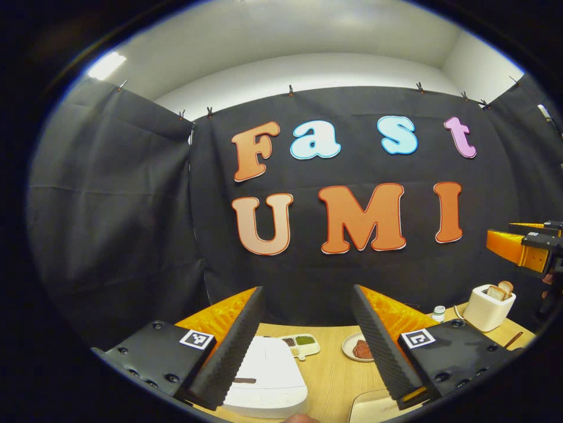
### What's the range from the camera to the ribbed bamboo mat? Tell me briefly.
I don't see the ribbed bamboo mat anywhere in the frame.

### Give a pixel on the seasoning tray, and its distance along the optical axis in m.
302,343, 0.540 meters

